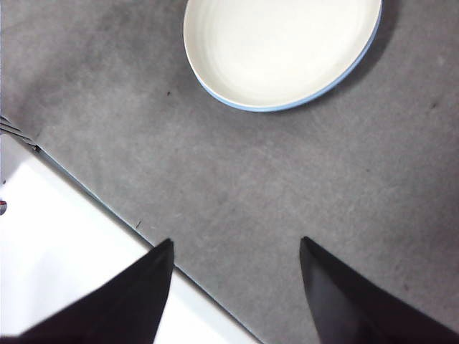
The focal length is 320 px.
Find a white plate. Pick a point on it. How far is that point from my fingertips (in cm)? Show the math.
Where the fingertips would meet: at (237, 248), depth ≈ 12.3 cm
White plate: at (263, 55), depth ≈ 35.1 cm
Ahead = object depth - fingertip depth = 35.1 - 12.3 = 22.8 cm
Right of the fingertips ≈ 3.0 cm
Down from the fingertips ≈ -15.5 cm
Distance = √(ahead² + right² + down²) = √(22.8² + 3.0² + (-15.5)²) = 27.7 cm
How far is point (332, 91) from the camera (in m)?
0.318
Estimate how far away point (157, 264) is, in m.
0.101
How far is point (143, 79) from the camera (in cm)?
41.0
